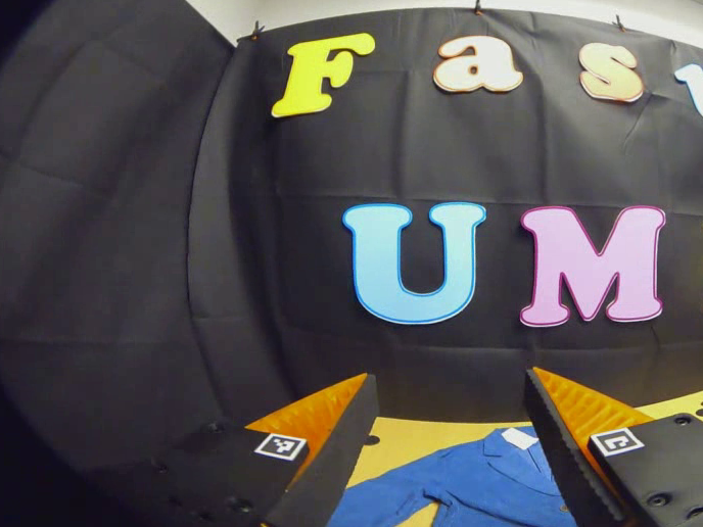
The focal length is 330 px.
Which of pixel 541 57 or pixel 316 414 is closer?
pixel 316 414

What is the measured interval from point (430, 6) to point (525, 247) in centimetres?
94.5

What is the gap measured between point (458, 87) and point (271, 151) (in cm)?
53.2

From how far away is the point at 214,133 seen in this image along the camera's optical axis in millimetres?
840

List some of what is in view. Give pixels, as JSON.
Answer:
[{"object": "blue long-sleeved button-front garment", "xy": [486, 505]}, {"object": "yellow tabletop", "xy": [394, 438]}]

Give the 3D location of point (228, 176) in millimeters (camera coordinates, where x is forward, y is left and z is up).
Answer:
(833, 353, 256)

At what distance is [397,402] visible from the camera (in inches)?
29.49

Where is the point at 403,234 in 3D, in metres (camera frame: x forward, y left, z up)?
(0.737, -0.117, 0.075)

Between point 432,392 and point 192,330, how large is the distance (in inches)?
25.40

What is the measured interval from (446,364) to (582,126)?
757 mm

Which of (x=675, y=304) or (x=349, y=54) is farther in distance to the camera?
(x=349, y=54)

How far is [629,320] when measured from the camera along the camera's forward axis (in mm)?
566

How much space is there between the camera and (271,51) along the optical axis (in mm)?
832

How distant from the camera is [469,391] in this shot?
0.708 m

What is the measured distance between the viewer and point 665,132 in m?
0.489

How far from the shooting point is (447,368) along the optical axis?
719 millimetres

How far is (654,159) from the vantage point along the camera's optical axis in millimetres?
515
